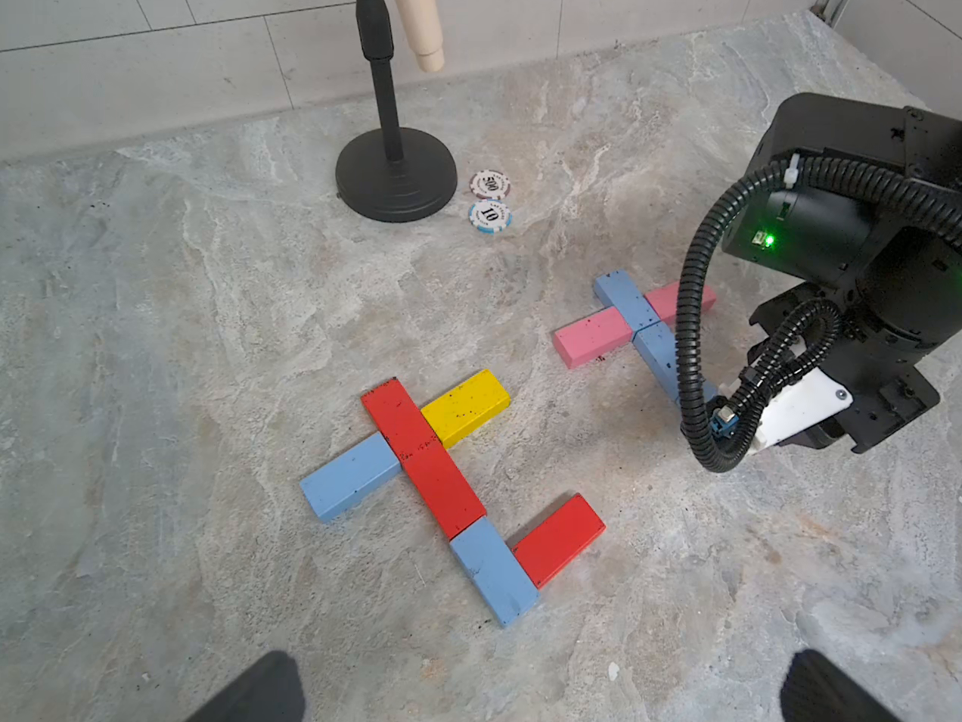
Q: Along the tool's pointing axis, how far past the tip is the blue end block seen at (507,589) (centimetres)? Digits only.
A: 16.4
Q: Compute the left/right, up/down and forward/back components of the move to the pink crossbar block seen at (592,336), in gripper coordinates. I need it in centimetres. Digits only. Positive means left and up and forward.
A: [-3.9, -7.1, +32.1]
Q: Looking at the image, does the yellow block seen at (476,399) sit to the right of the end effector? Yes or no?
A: no
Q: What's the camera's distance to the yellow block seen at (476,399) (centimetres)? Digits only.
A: 37.6
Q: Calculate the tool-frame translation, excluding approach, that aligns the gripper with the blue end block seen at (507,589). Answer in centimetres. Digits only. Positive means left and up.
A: [+2.3, -16.4]
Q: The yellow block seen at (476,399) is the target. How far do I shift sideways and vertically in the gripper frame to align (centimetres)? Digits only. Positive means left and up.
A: [+5.0, -9.6]
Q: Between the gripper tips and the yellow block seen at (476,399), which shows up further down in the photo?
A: the gripper tips
